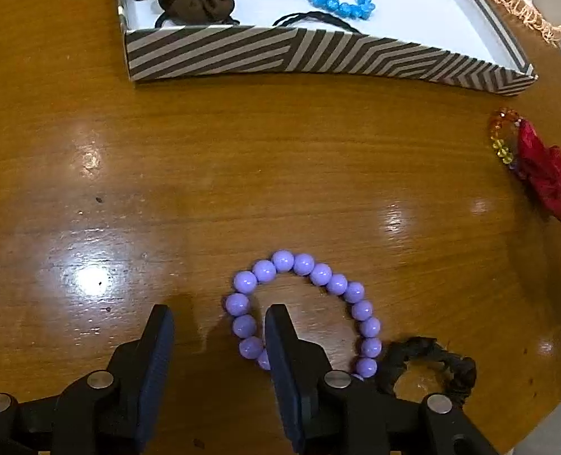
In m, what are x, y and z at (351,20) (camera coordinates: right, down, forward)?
(0.055, -0.143, 0.206)

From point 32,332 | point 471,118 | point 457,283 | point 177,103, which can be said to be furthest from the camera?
point 471,118

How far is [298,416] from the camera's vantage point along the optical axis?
2.85 inches

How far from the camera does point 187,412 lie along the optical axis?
12.3 cm

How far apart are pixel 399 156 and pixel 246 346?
13.2 cm

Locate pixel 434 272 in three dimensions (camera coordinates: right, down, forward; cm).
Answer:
(8.5, 2.4, 17.4)

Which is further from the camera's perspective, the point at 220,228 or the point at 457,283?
the point at 457,283

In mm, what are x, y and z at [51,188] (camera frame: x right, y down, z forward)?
(-101, -18, 128)

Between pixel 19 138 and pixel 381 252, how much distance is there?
18.9cm

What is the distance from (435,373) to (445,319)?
0.096ft

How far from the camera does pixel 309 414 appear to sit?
72 millimetres

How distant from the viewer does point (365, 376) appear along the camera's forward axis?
143 mm

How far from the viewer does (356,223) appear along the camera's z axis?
0.17 metres

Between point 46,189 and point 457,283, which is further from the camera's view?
point 457,283

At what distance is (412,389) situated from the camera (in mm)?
155

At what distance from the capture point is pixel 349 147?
177mm

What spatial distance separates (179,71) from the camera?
0.15 meters

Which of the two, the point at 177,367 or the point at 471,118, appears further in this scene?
the point at 471,118

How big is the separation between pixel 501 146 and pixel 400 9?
135 mm

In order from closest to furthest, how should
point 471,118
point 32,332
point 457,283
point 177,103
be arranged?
1. point 32,332
2. point 177,103
3. point 457,283
4. point 471,118

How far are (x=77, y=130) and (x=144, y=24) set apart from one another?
2.91 inches

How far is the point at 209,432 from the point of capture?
124mm

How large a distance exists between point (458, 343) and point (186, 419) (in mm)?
148
